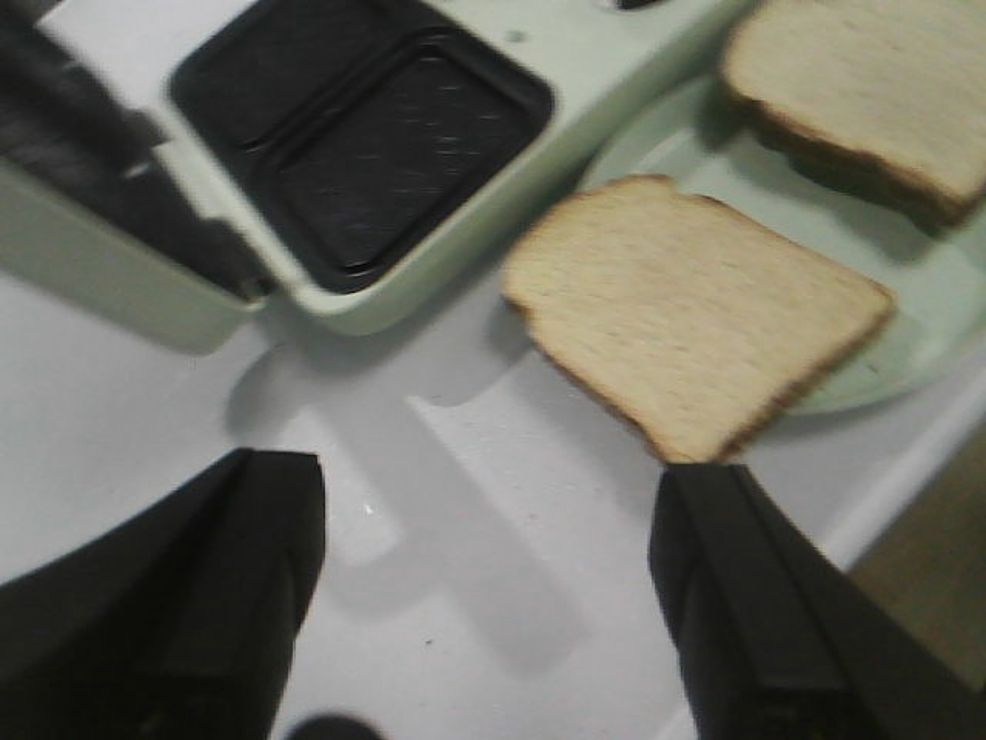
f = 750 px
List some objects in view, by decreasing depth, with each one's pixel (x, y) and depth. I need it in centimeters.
1. light green plate: [689, 136]; 37.7 cm
2. sandwich maker: [348, 159]; 37.5 cm
3. bread slice: [894, 91]; 31.0 cm
4. bread slice: [698, 321]; 30.6 cm

